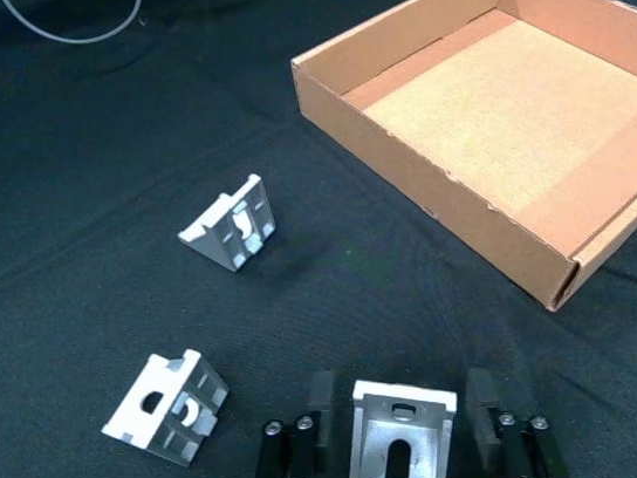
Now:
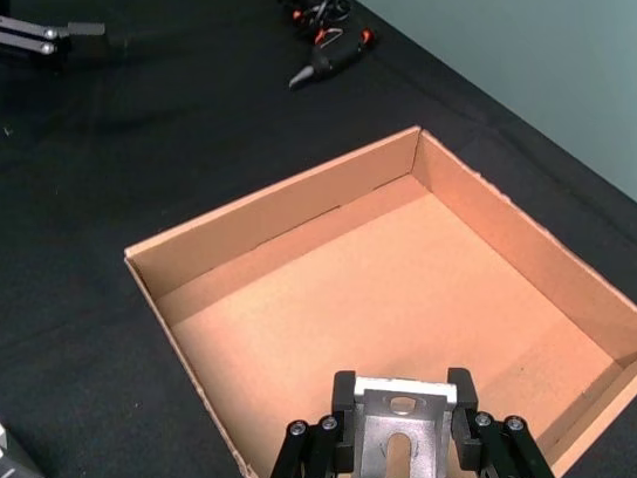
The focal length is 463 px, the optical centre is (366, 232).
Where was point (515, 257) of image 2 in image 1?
[610, 50]
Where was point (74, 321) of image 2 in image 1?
[251, 136]
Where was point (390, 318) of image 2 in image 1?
[511, 106]
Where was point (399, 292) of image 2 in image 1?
[514, 88]
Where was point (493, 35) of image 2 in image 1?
out of view
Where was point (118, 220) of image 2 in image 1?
[259, 69]
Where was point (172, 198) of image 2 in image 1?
[297, 50]
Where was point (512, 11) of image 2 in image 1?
out of view
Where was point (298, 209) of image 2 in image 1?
[412, 34]
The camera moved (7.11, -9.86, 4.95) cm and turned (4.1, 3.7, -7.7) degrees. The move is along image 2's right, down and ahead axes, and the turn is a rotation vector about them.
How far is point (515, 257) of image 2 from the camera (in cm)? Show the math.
Match in image 1: (610, 50)
Lens distortion: small
Without the rotation = (610, 50) rotated by (-4.1, -3.7, 7.7) degrees = (587, 122)
Disparity in y = 122 - 257 = -135 px
Pixels from centre = 122 - 232 = -110 px
Depth = (focal length * move down - pixels from centre * move ahead) / disparity = (463 * (-9.86) - (-110) * 4.95) / (-135) = (-4565.18 - (-544.5)) / (-135) = -4020.68 / (-135) = 29.8 cm
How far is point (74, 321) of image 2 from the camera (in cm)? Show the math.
Match in image 1: (251, 136)
Lens distortion: small
Without the rotation = (251, 136) rotated by (-4.1, -3.7, 7.7) degrees = (232, 152)
Disparity in y = 152 - 321 = -169 px
Pixels from centre = 152 - 232 = -80 px
Depth = (focal length * move down - pixels from centre * move ahead) / disparity = (463 * (-9.86) - (-80) * 4.95) / (-169) = (-4565.18 - (-396)) / (-169) = -4169.18 / (-169) = 24.7 cm
